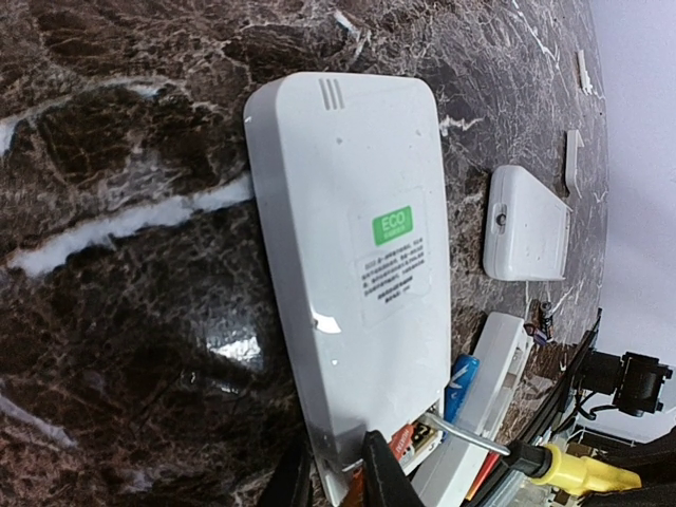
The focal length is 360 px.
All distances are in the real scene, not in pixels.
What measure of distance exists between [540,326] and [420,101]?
23.7 cm

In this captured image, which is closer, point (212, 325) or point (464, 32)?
point (212, 325)

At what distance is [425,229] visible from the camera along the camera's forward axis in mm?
96

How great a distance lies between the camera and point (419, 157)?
0.091 m

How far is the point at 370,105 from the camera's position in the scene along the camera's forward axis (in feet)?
0.255

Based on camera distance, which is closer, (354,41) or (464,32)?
(354,41)

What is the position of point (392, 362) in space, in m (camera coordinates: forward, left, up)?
(0.095, -0.017, -0.029)

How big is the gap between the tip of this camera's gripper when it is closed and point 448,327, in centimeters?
5.1

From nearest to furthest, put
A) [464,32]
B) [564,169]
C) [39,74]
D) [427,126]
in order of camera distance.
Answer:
[39,74] < [427,126] < [464,32] < [564,169]

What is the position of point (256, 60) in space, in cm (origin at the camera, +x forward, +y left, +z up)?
(7.7, 1.7, 4.6)

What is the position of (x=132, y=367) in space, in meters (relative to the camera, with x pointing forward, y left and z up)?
(0.067, 0.042, -0.024)

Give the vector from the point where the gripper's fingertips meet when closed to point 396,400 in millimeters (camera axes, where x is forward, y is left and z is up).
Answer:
(6, -17, 12)

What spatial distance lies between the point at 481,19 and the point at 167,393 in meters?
0.203

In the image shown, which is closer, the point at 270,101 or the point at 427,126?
the point at 270,101

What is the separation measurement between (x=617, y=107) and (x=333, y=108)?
0.728 meters

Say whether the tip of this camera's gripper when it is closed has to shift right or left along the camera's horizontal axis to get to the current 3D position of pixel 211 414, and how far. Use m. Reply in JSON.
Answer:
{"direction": "left", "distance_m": 0.031}

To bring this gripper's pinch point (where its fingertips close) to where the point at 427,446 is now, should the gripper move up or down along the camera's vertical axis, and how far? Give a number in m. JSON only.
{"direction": "down", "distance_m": 0.020}

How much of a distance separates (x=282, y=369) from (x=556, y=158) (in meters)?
0.261

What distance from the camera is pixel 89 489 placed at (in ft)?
0.195

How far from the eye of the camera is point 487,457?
205 millimetres

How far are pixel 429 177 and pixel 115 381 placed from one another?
9.2 cm

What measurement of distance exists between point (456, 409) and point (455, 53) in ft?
0.511

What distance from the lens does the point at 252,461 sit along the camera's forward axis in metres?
0.090

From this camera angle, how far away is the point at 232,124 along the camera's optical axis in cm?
7.6

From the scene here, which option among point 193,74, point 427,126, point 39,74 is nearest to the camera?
point 39,74

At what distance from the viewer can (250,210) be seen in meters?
0.082

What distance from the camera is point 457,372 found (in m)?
0.152
